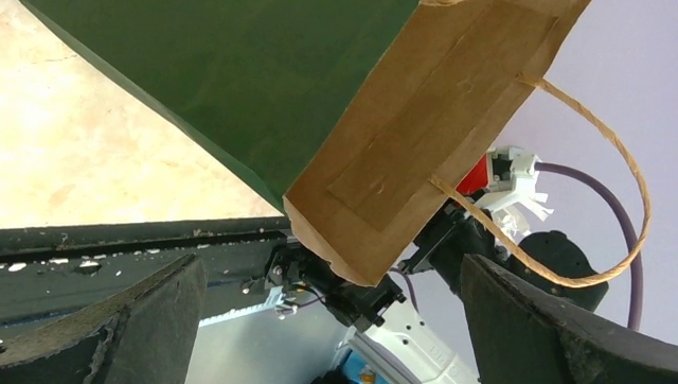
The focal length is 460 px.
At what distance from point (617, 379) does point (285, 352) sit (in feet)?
2.628

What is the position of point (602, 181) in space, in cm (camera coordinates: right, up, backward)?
(44.0, 1.7, -76.9)

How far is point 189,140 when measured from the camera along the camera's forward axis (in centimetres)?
43.9

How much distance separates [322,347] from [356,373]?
13.9 centimetres

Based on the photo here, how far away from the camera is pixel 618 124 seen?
2.481 feet

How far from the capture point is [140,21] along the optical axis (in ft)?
0.602

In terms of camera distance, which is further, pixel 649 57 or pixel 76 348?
pixel 649 57

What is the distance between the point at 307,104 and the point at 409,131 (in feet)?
0.371

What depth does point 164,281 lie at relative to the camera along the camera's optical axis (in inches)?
4.37

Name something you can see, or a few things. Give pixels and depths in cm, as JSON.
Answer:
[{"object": "bag", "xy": [299, 62], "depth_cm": 15.0}]

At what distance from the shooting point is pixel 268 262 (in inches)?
25.05

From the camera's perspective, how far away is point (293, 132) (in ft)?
0.480

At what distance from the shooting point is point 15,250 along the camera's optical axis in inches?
14.54

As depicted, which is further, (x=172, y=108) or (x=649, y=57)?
(x=649, y=57)

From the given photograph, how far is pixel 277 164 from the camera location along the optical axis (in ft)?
0.480

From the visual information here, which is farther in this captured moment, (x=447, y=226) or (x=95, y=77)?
(x=447, y=226)

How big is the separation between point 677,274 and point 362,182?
70.5cm

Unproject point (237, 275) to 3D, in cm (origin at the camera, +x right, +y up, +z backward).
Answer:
(-13.3, -10.9, -59.6)
